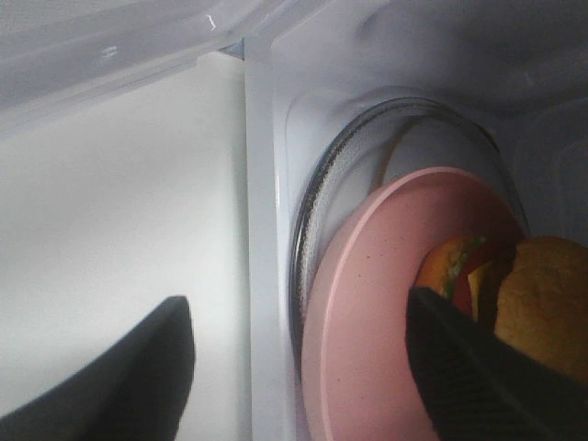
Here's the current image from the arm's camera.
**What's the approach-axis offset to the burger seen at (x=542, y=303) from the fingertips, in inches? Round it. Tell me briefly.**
Estimated 3 in.

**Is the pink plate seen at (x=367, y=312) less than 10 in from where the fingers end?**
Yes.

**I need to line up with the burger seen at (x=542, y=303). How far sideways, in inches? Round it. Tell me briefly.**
For the burger seen at (x=542, y=303): 5 in to the right.

